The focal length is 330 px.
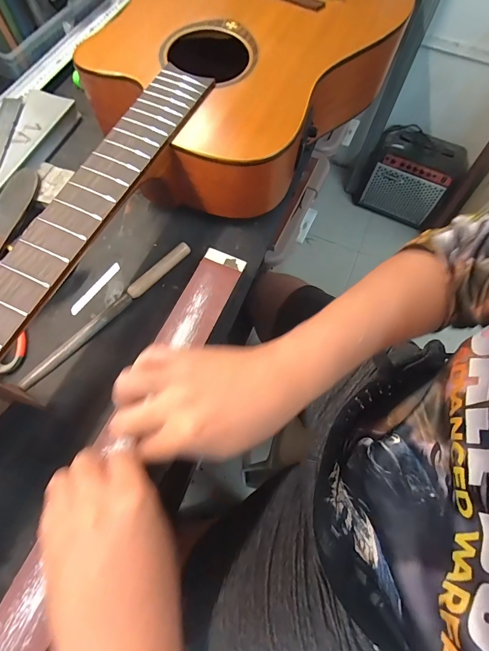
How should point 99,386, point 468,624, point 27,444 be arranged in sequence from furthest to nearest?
1. point 99,386
2. point 27,444
3. point 468,624

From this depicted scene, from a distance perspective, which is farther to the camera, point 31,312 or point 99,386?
point 99,386

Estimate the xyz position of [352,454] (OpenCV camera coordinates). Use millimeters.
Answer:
(124, 147, 376)

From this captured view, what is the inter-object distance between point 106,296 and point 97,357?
0.242 ft

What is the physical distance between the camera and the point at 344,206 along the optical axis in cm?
150.0

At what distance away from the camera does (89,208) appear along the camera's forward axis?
0.304 meters

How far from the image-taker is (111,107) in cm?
41.5

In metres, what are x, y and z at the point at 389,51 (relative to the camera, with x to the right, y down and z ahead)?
(0.221, -0.418, 0.503)

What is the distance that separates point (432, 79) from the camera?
1.100 meters

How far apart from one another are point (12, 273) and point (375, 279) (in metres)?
0.348

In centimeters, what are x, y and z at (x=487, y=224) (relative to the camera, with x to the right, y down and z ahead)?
(24.0, -10.0, 32.6)

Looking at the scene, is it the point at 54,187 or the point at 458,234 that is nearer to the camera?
the point at 458,234

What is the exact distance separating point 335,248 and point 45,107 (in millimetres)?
1129

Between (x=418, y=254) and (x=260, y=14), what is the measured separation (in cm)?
40.9

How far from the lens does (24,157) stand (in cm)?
44.1

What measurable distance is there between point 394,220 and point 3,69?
1.376 m

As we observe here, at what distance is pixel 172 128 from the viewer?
347 millimetres

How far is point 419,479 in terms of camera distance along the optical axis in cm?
29.8

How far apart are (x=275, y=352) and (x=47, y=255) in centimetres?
21.6

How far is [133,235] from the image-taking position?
0.435 meters

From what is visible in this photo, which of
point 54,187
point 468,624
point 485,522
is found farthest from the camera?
point 54,187

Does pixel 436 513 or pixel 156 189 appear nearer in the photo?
pixel 436 513

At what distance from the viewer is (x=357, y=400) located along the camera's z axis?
446mm
